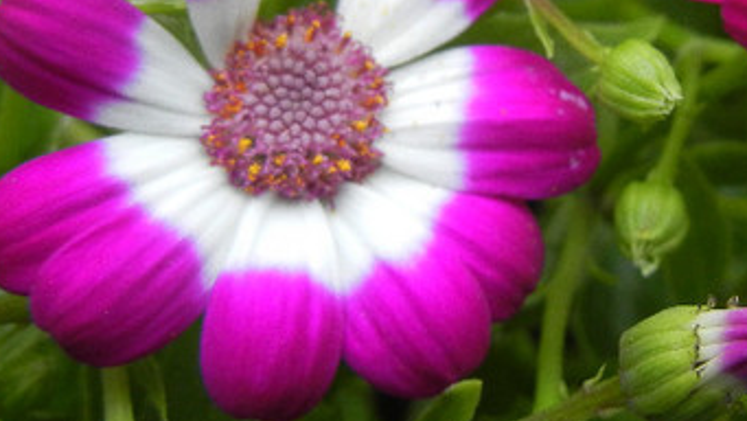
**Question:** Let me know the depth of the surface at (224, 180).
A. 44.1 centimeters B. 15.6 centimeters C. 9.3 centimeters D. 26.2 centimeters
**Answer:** B

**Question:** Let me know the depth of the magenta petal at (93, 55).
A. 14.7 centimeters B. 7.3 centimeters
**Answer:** A

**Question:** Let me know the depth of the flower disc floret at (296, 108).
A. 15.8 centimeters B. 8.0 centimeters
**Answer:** A

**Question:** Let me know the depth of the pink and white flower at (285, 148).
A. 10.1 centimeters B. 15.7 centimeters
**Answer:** B

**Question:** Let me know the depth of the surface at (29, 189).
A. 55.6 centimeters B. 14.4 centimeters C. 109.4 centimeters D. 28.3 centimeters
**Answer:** B

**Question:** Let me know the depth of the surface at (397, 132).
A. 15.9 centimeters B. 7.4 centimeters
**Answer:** A

